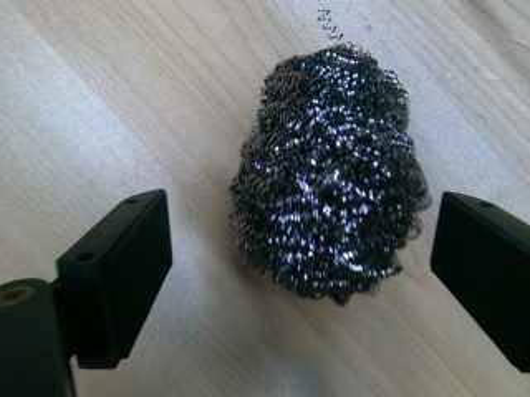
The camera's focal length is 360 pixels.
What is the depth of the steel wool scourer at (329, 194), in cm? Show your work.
Physical span: about 5.5 cm
Opposite edges: (297, 295), (373, 59)
Span in the image = sqrt((373 - 297)^2 + (295 - 59)^2) = 248 px
Depth = focal length * physical span / span in the image = 360 * 5.5 / 248 = 8.0 cm
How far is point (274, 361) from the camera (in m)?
0.134
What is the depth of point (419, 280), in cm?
13.1
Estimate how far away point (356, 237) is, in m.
0.081
